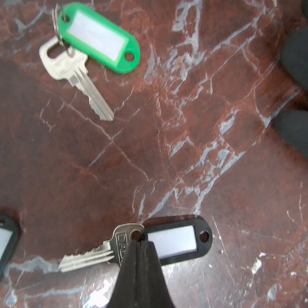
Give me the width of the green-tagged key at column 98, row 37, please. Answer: 2 centimetres.
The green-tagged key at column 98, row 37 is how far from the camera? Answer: 10 centimetres.
